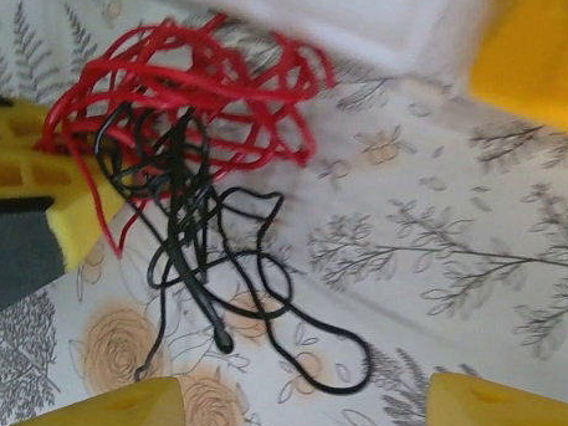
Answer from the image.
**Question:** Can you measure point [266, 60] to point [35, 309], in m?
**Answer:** 0.141 metres

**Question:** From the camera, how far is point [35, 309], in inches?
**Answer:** 8.1 inches

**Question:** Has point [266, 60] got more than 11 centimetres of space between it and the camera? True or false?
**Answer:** true

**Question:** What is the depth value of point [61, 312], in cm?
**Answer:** 20.0 centimetres

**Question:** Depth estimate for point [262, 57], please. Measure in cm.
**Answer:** 17.1 centimetres

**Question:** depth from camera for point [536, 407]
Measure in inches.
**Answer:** 2.9 inches

